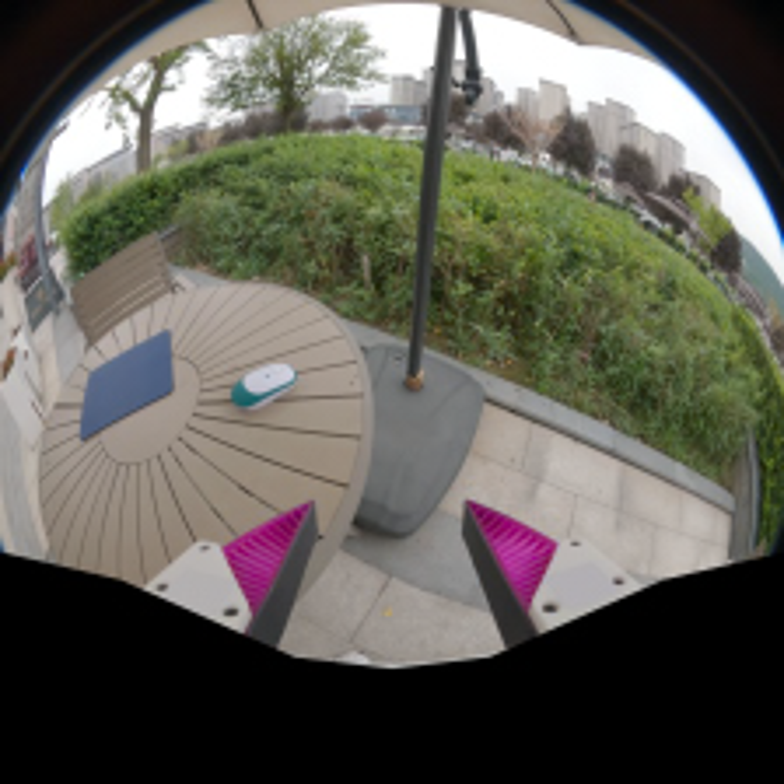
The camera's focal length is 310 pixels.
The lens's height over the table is 34.3 centimetres.
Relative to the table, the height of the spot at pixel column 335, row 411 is 0.0 centimetres.
